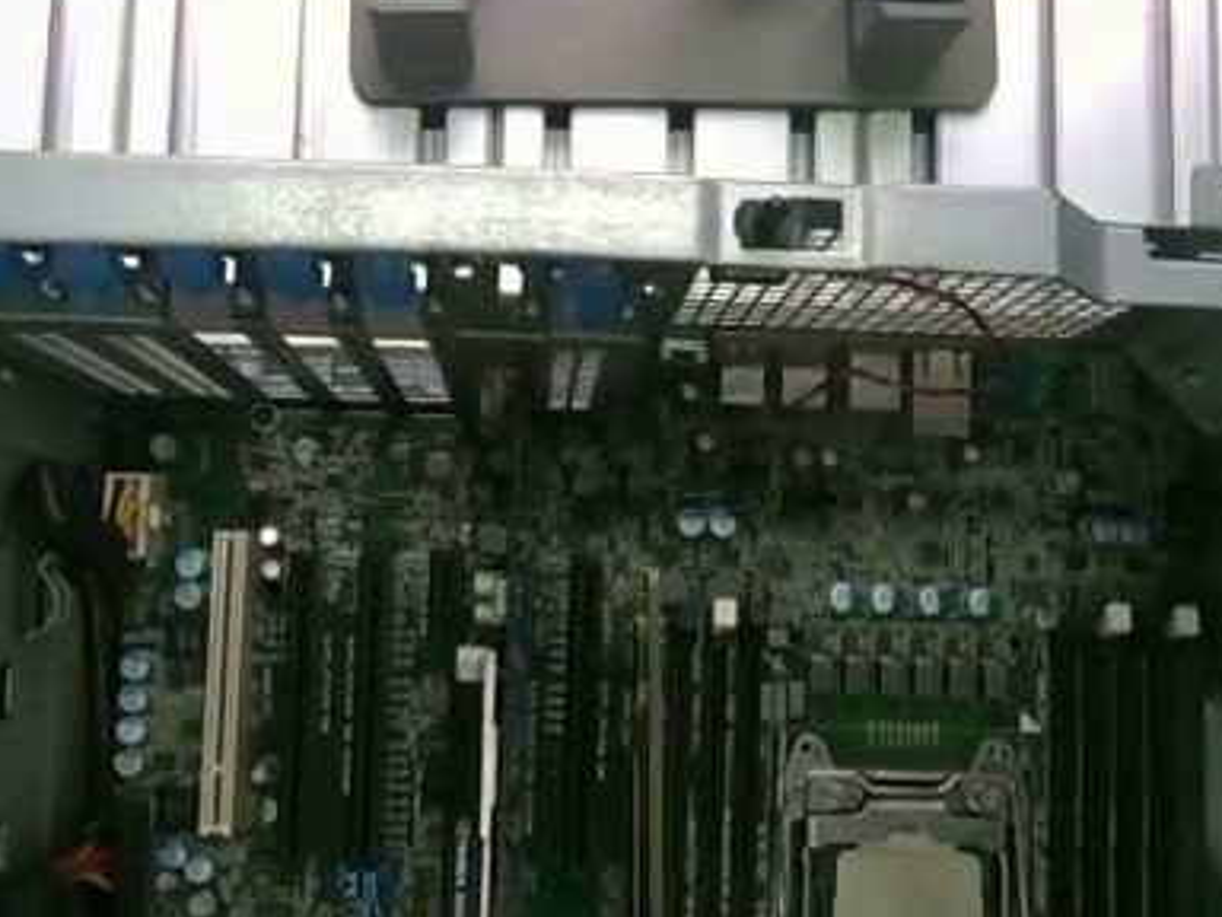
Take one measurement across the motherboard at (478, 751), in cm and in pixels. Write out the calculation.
Real size ≈ 27.2 cm
Opposite edges: (123, 784), (1048, 699)
Size in pixels = √((1048 − 123)² + (784 − 699)²) = 929 px
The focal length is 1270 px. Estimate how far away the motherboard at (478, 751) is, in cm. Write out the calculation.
Depth = focal length × real size / size in pixels = 1270 × 27.2 / 929 = 37.2 cm
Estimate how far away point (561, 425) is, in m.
0.377
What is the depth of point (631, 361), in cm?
29.7
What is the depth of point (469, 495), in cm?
37.4
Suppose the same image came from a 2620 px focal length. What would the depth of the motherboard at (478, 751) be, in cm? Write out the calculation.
Depth = focal length × real size / size in pixels = 2620 × 27.2 / 929 = 76.7 cm
